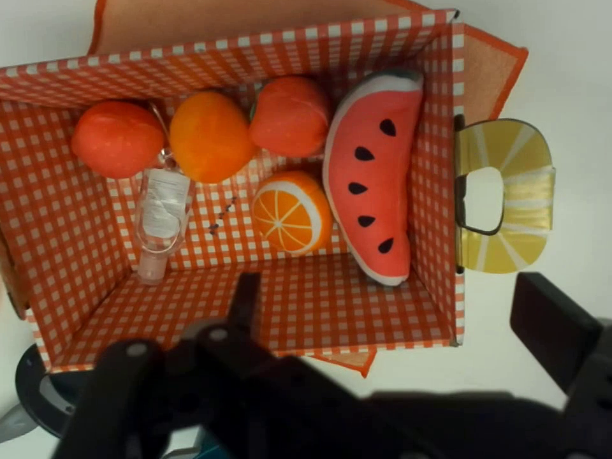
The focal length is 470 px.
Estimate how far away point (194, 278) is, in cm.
35.4
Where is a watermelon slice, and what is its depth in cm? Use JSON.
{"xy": [370, 185], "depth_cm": 26.1}
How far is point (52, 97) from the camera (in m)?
0.28
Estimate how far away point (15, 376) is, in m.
0.43
